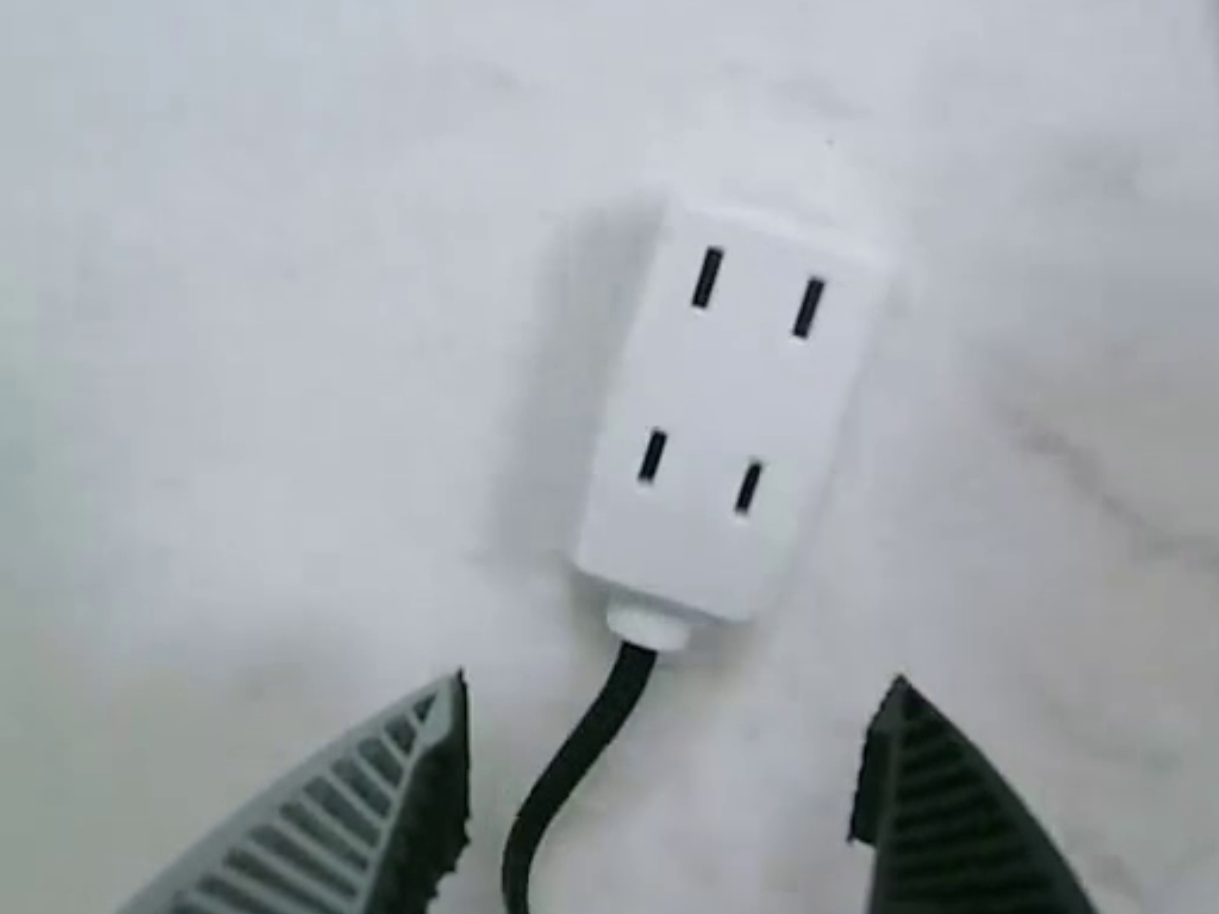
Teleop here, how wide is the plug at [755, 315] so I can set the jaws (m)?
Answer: 0.03 meters
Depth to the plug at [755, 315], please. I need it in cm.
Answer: 13 centimeters
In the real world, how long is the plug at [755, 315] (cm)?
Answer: 5 centimeters
